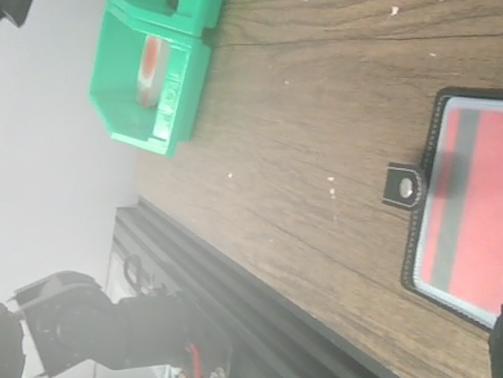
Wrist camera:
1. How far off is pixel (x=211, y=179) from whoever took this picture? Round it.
I'd estimate 0.48 metres.
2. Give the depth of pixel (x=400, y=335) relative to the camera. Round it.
The depth is 0.27 metres.
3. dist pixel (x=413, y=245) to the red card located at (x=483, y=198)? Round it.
My estimate is 0.05 metres.
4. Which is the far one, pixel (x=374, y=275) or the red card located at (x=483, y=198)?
pixel (x=374, y=275)
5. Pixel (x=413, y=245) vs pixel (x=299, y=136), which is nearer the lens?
Pixel (x=413, y=245) is closer.
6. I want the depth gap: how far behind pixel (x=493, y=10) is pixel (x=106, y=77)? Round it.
0.37 metres, approximately.
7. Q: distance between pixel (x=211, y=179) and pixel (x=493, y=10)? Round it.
I'd say 0.30 metres.
